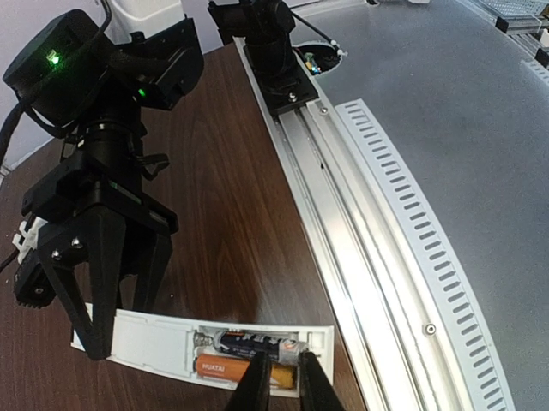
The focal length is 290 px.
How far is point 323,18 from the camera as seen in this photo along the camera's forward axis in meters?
0.460

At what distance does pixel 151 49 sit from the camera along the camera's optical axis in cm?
17.8

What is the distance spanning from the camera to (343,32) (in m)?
0.426

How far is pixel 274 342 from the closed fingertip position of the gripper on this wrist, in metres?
0.013

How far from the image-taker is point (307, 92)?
358 mm

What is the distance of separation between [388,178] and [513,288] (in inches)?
6.84

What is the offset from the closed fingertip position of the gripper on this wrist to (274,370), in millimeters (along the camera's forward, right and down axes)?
(9, -4, 8)

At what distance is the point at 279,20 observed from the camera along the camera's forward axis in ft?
0.953

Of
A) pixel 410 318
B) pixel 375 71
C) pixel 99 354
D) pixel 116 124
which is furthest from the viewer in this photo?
pixel 375 71

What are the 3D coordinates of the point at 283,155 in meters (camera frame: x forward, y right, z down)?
(0.332, 0.001, -0.069)

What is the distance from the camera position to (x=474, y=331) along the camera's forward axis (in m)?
0.205

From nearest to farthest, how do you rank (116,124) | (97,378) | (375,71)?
1. (116,124)
2. (97,378)
3. (375,71)

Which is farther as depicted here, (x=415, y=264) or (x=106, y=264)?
(x=415, y=264)

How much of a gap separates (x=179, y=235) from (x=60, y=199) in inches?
7.63

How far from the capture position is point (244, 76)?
42.0 cm

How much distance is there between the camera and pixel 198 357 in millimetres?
112

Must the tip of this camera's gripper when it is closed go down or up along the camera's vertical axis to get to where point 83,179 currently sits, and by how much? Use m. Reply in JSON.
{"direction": "up", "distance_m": 0.071}

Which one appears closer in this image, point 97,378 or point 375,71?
point 97,378

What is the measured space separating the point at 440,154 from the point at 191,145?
31.4cm

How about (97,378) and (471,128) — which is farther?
(471,128)

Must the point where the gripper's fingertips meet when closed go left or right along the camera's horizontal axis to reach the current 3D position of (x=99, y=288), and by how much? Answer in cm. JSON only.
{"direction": "left", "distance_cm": 9.4}

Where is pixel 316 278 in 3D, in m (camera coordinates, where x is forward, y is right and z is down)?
(0.262, 0.031, 0.060)

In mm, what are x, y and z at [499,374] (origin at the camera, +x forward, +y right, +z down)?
(180, 195, 144)

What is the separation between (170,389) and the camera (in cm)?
23.9

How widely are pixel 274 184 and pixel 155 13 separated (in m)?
0.210

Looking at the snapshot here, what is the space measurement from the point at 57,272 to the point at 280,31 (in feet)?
1.123

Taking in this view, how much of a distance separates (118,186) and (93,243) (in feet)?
0.127
